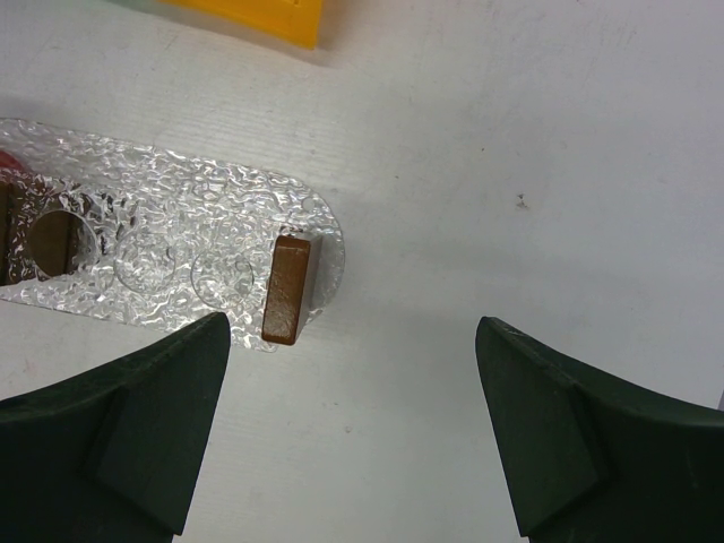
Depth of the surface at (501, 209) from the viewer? The depth is 31.3 centimeters.
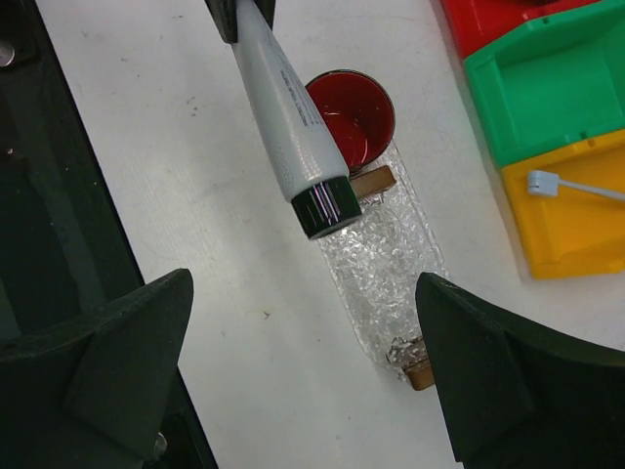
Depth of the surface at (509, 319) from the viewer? The depth is 9.4 centimeters.
